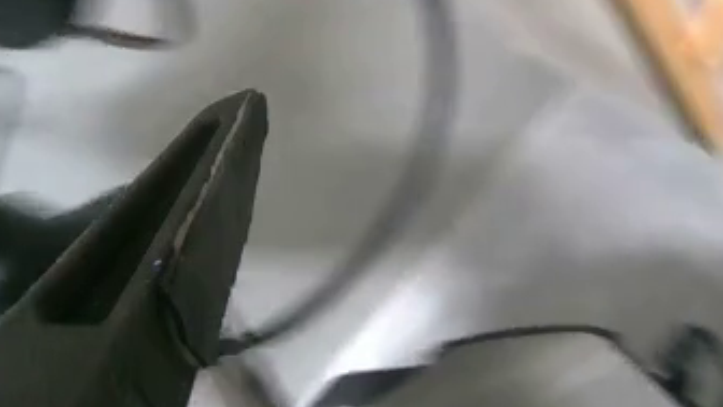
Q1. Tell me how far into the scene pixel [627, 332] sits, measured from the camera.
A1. It's 72.2 centimetres away.

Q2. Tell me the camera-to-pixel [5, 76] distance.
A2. 60.8 centimetres from the camera.

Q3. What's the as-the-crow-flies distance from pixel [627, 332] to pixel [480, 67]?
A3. roughly 32.9 centimetres

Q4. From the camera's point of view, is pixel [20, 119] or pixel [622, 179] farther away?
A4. My answer is pixel [622, 179].

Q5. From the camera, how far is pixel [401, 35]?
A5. Approximately 70.7 centimetres.

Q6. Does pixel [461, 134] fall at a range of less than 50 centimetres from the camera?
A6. No.

